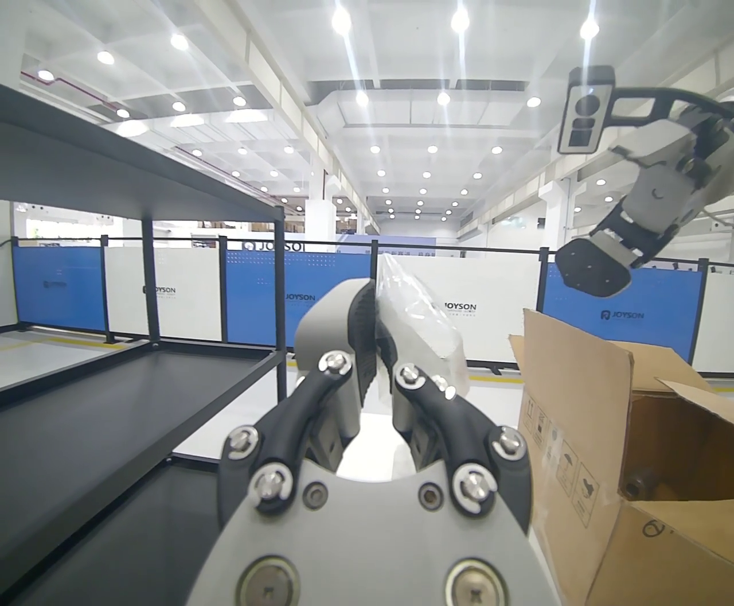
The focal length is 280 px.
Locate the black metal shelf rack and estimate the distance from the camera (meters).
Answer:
(113, 413), 0.379 meters

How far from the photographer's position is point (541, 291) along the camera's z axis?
7.700 feet

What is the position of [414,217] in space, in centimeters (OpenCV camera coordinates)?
(110.9, -237.5, 758.8)

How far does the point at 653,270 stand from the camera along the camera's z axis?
2208 mm

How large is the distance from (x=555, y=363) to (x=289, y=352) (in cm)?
257.8

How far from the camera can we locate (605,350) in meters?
0.22

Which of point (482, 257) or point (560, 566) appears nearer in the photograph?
point (560, 566)

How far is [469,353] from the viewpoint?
2.48 m

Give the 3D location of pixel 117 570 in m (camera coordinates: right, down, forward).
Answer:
(-0.483, 0.502, 0.449)

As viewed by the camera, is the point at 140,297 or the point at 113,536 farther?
the point at 140,297

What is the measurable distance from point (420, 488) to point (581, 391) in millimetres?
282

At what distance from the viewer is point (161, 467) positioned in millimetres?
729

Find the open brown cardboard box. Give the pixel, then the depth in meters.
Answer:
(574,401), 0.271 meters

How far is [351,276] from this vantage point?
2496mm

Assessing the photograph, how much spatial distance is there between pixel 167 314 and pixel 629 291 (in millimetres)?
4334

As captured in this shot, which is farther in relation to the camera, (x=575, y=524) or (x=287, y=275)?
(x=287, y=275)

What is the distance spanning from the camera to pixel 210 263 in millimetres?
2606

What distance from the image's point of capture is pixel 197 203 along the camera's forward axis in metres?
0.45

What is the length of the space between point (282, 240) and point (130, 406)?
429 millimetres
